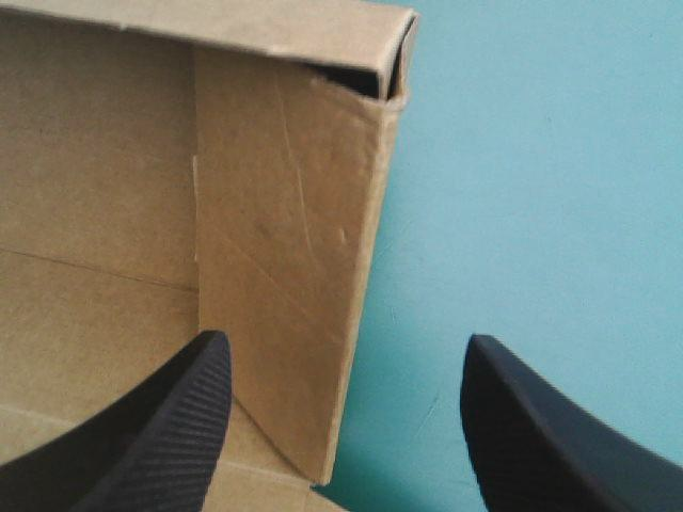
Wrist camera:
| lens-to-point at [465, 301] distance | 31.2 cm |
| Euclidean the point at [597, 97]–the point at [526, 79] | 4.3 cm |
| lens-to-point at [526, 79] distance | 32.8 cm |
